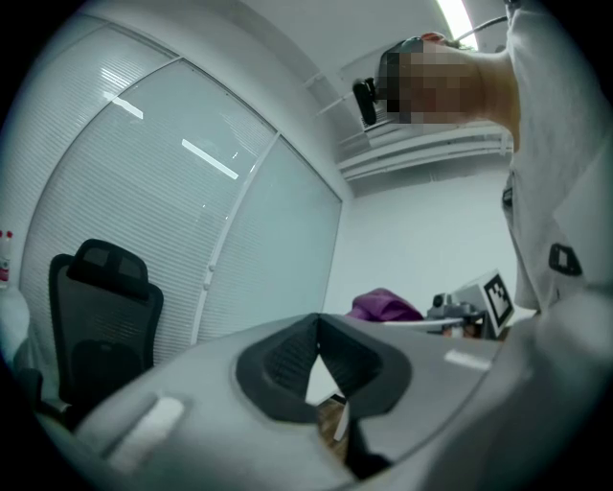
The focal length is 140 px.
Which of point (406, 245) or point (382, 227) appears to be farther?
point (382, 227)

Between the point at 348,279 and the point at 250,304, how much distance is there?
96.5cm

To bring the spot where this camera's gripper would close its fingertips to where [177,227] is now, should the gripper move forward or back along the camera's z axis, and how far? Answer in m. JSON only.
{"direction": "forward", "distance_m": 0.512}

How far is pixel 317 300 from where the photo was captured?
1386mm

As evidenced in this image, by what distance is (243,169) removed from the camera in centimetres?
90.7

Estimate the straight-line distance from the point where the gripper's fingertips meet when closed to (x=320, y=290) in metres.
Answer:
1.386

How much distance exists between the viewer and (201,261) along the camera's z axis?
71.1 centimetres

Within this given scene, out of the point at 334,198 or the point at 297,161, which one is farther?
the point at 334,198

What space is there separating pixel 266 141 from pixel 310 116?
2.888 ft

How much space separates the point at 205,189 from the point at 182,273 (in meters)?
0.507

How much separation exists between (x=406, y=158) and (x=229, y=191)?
5.733 feet

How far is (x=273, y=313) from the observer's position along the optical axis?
1.026 metres

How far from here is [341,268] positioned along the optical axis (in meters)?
1.535

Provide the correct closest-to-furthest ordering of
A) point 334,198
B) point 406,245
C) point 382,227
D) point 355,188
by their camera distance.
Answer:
point 406,245
point 382,227
point 334,198
point 355,188

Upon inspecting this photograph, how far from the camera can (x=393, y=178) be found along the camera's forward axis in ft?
5.444

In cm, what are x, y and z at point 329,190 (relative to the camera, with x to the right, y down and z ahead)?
(20.8, -61.5, 162.1)

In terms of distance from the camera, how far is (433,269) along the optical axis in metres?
1.029

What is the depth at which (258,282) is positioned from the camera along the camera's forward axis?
0.964 m

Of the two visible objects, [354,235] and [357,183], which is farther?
[357,183]

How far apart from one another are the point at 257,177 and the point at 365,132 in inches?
54.21

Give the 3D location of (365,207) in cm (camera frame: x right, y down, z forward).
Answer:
(68.0, -44.4, 172.2)

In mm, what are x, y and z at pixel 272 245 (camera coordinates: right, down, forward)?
(-290, 15, 1064)

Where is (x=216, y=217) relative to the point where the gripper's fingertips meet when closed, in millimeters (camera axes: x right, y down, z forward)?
(-582, -211, 674)

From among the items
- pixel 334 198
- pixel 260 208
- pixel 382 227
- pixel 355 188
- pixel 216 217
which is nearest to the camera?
pixel 216 217

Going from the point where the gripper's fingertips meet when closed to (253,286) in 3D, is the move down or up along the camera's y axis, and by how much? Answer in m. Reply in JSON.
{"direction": "down", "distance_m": 0.245}

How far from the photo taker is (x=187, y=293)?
63.5 centimetres

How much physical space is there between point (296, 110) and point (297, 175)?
2.748 feet
